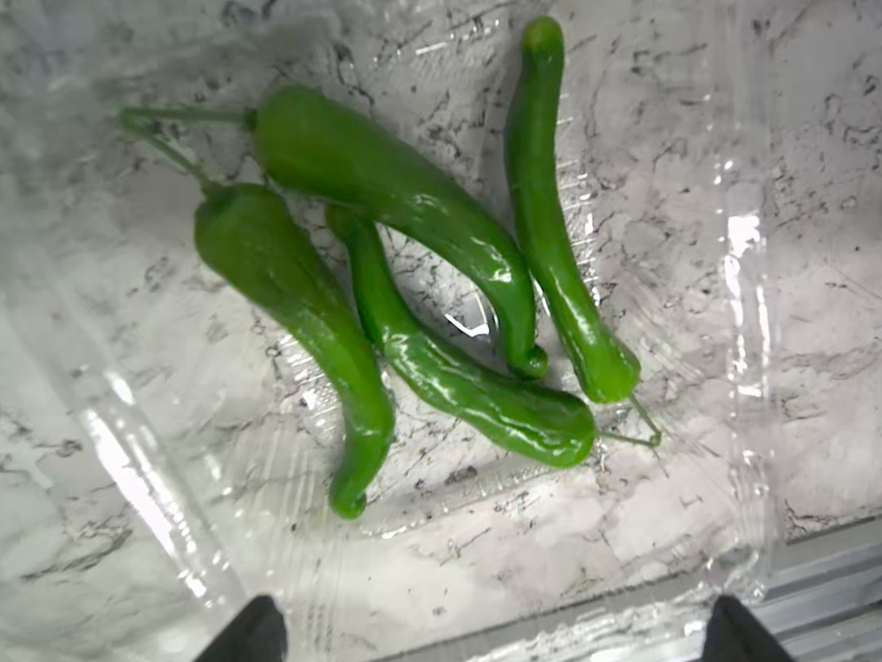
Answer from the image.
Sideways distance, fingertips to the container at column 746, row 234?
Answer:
right: 8.5 cm
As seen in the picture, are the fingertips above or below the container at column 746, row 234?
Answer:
below
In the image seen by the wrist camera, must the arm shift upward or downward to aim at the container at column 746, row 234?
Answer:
up
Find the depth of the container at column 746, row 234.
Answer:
18.4 cm
